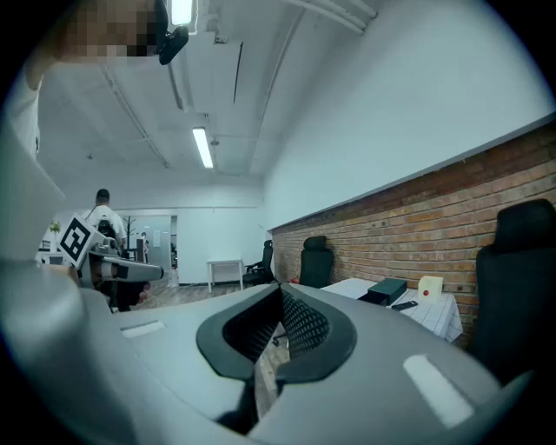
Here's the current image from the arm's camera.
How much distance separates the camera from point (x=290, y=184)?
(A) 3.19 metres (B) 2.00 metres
B
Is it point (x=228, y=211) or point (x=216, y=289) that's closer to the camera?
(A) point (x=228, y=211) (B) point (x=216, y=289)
B
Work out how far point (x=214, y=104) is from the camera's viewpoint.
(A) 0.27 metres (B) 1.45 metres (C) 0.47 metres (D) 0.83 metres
B
